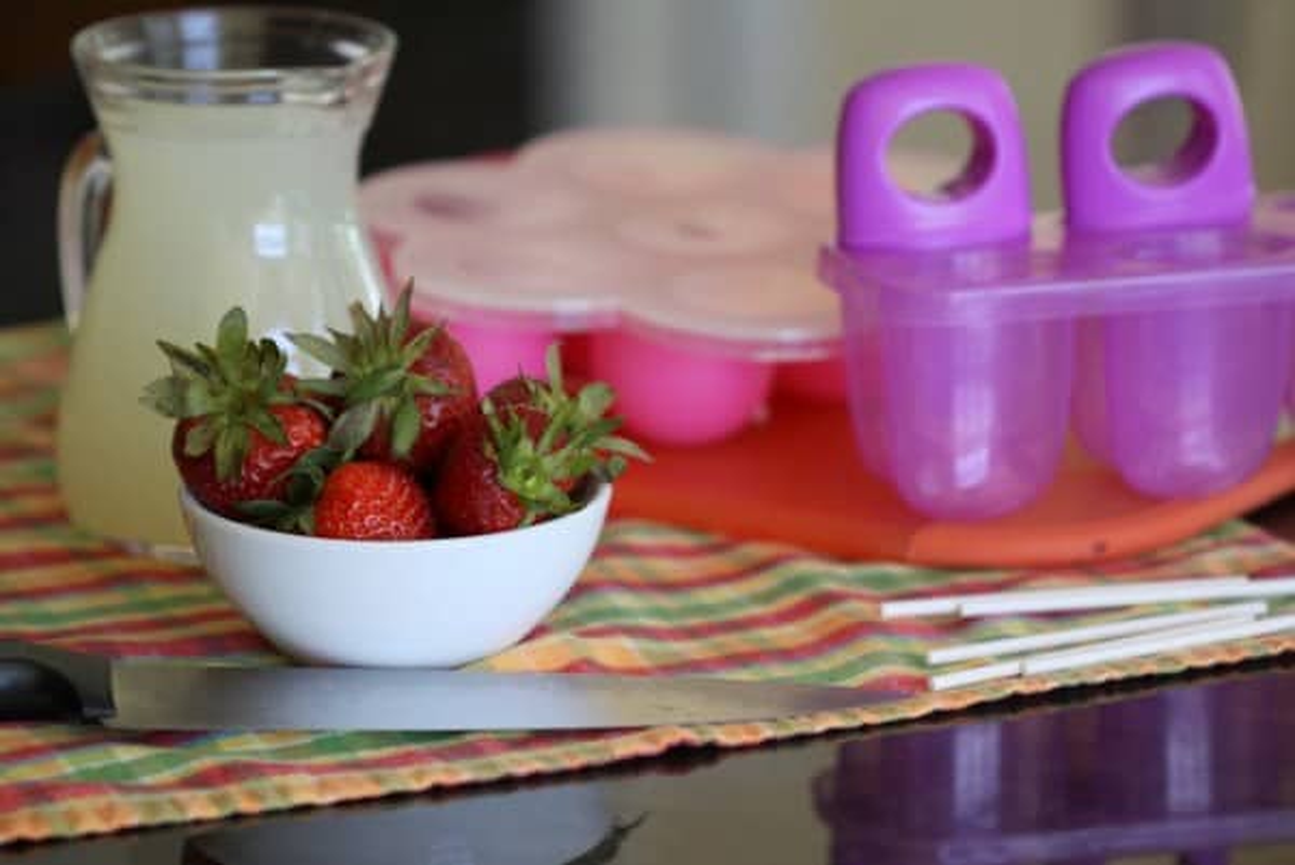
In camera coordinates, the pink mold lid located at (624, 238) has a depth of 121 cm.
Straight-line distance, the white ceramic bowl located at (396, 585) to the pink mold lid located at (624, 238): 27 cm.
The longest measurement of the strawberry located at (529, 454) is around 5 cm.
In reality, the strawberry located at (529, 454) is 4 cm wide.
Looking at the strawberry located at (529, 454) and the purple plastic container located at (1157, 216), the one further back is the purple plastic container.
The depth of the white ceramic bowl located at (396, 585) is 96 cm.
